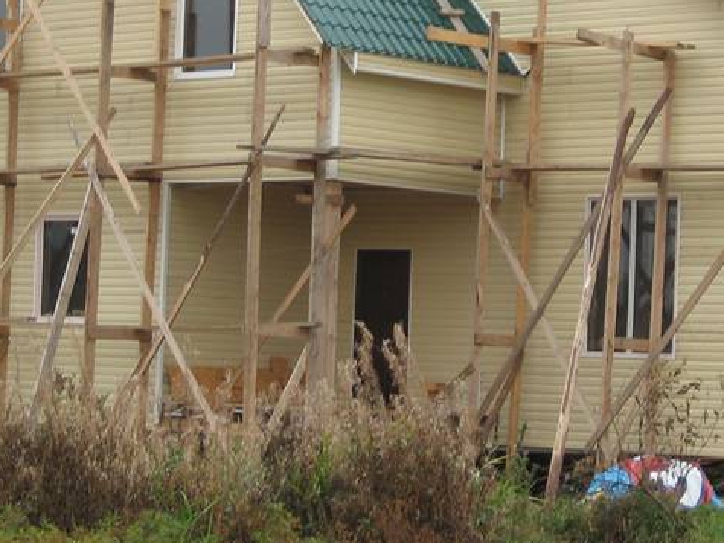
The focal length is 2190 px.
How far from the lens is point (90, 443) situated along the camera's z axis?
47.0 ft

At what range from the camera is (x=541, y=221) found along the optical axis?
23526 mm

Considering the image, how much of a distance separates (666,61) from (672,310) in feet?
8.36

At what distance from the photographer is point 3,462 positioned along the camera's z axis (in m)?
14.2

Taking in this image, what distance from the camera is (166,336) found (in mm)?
21281

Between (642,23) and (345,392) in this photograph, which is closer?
(345,392)

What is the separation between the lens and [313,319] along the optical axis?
21.7 metres

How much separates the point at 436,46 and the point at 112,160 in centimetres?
364

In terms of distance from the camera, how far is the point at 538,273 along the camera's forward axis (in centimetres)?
2342

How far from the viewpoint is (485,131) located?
22.4 m

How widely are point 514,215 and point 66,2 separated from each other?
5.88m

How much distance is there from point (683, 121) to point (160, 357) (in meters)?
6.13

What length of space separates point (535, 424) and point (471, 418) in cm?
841

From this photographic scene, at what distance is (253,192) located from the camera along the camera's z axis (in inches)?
839

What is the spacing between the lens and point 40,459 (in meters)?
14.3

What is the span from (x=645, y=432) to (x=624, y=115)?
10.5ft

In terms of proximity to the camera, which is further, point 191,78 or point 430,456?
point 191,78

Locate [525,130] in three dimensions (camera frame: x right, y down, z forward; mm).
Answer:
(1762, -1523, 23650)

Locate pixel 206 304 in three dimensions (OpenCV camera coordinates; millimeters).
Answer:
(-1724, 362, 24458)

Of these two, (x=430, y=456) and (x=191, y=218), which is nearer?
(x=430, y=456)

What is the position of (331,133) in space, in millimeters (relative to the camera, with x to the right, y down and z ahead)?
(-304, -1374, 21843)
